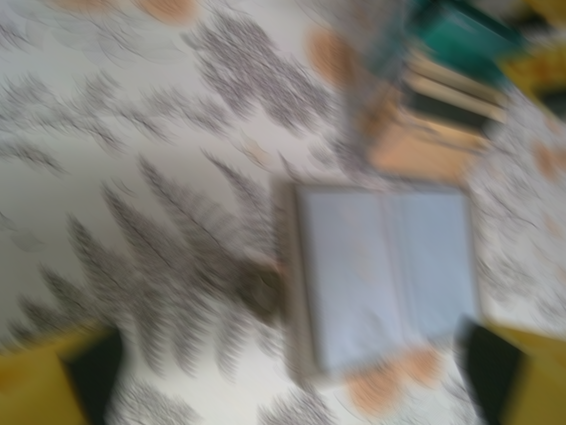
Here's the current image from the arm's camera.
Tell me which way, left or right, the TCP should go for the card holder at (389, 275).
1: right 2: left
1
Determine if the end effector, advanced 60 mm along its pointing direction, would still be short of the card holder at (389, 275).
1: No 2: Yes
2
